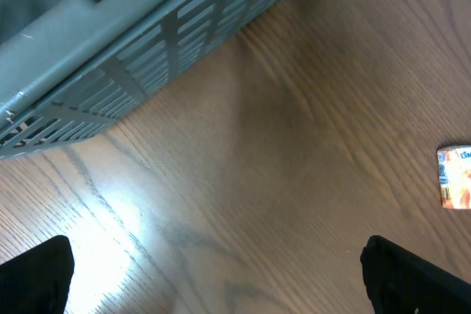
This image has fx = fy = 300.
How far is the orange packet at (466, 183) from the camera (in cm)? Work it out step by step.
Physical size: about 7.3 cm
Edges: (462, 147), (469, 208)
Size in the image = sqrt((469 - 462)^2 + (208 - 147)^2) = 61 px
Distance from the camera = focal length * physical size / size in the image = 300 * 7.3 / 61 = 35.9 cm
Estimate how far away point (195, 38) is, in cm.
21.9
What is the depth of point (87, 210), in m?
0.34
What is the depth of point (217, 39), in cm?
29.4
